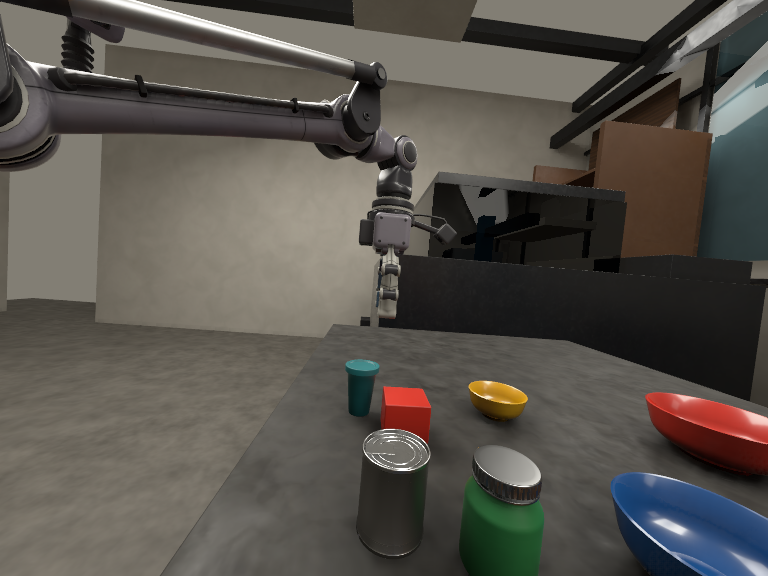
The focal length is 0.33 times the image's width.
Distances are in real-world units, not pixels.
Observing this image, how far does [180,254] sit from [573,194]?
4949 mm

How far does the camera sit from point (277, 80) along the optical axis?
4218 millimetres

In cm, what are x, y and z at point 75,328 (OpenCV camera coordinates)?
(-418.3, 54.9, 382.2)

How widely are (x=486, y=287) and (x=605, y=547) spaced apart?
4.315 feet

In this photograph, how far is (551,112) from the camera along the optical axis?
4.478 metres

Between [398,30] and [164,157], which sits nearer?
[398,30]

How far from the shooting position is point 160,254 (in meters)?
4.246

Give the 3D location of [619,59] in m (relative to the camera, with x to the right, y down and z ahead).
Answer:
(2.900, -2.814, 3.472)

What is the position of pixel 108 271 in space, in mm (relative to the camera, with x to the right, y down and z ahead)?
(-4119, -247, 4215)

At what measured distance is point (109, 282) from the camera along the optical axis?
13.858 feet

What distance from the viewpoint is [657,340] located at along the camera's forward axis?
155.6 cm

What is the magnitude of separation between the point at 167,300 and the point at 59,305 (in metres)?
2.951

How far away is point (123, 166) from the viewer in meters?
4.155

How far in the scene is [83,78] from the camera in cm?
18.2

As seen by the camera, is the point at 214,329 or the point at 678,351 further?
the point at 214,329

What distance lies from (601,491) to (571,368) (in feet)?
1.815

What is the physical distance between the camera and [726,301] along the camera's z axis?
1568 mm

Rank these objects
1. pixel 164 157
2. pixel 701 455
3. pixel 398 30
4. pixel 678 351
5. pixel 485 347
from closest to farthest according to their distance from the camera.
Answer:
1. pixel 701 455
2. pixel 485 347
3. pixel 678 351
4. pixel 398 30
5. pixel 164 157

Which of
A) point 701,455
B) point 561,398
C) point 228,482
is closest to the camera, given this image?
point 228,482

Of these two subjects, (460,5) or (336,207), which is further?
(336,207)

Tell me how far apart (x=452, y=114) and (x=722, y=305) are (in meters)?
4.058

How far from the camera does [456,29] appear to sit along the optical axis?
226.7cm

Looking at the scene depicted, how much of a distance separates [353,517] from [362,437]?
0.122 metres
